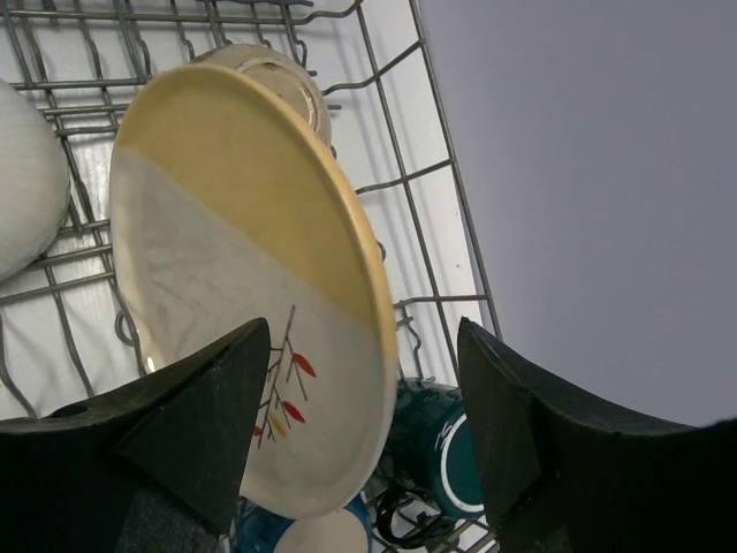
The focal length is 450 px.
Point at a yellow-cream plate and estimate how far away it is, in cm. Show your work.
Location: (230, 288)
Endpoints: (171, 69), (341, 505)
Size in pixels = √((341 - 171)² + (505 - 69)²) = 468 px
Actual size ≈ 20.4 cm
Distance = focal length × actual size / size in pixels = 450 × 20.4 / 468 = 19.6 cm
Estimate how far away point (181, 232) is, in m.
0.231
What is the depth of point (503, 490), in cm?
9.1
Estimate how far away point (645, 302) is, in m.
0.321
